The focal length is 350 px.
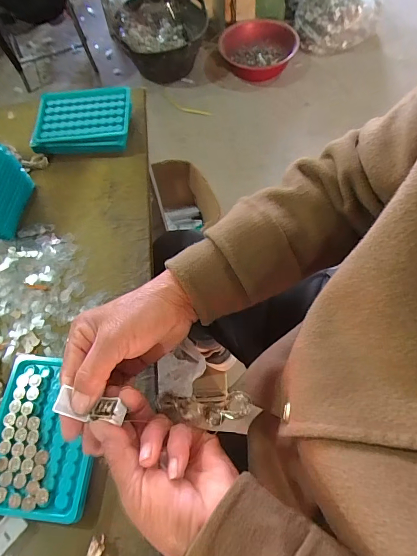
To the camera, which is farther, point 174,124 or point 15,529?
point 174,124

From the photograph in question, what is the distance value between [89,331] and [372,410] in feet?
0.669

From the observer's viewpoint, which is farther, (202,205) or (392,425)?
(202,205)

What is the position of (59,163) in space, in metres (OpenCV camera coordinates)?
(-0.207, -0.160, 0.484)

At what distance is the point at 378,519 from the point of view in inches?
6.52

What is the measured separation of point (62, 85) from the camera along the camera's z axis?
1.668 metres

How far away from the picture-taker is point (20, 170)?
0.438 metres

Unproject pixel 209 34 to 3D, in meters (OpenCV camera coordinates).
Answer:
(0.006, -1.221, 1.750)

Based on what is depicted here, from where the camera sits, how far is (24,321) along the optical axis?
1.231 feet

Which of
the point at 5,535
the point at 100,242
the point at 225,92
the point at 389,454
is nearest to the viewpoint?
the point at 389,454

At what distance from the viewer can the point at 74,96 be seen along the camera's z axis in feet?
1.626

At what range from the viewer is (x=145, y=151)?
1.594ft

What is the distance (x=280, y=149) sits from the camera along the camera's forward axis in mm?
1477

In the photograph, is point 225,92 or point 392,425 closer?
point 392,425

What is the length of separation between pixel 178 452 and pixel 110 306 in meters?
0.118

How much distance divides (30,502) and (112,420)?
0.401 ft

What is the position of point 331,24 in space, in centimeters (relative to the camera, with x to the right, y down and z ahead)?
(54.6, -112.7, 154.5)

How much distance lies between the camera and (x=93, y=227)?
16.99 inches

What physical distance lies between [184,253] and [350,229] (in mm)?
146

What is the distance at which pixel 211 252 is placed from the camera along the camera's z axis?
0.290 m

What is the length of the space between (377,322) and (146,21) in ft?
5.846

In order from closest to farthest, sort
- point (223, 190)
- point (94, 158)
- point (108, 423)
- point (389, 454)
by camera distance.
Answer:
point (389, 454)
point (108, 423)
point (94, 158)
point (223, 190)

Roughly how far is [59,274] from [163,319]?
0.629ft
